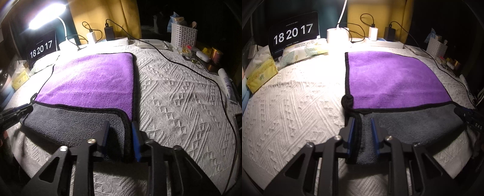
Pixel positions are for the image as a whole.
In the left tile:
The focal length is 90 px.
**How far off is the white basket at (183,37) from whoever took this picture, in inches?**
That's 10.0in.

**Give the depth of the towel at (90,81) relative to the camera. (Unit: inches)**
The depth is 8.2in.

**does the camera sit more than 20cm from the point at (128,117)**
No

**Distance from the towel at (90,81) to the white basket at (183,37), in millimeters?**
The distance is about 380mm.

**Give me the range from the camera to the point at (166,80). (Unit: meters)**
About 0.191m.

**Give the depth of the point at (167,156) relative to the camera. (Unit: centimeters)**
It's roughly 6.0cm from the lens.

